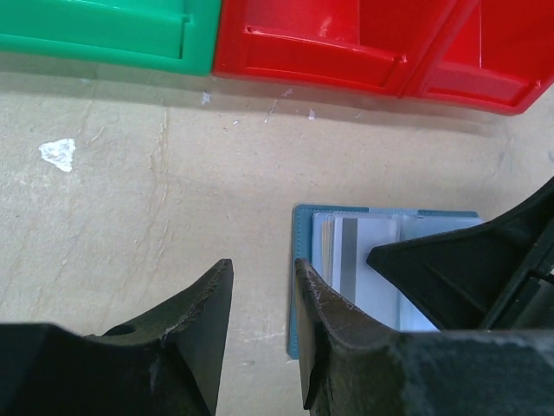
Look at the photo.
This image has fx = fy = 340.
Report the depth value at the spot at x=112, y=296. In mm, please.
186 mm
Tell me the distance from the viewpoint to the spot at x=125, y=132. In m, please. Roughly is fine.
0.19 m
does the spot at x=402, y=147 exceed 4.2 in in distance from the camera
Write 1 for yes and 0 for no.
1
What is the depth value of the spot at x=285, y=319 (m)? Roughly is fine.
0.22 m
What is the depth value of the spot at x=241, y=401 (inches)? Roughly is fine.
8 in
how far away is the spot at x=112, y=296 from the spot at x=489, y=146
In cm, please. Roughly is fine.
31 cm
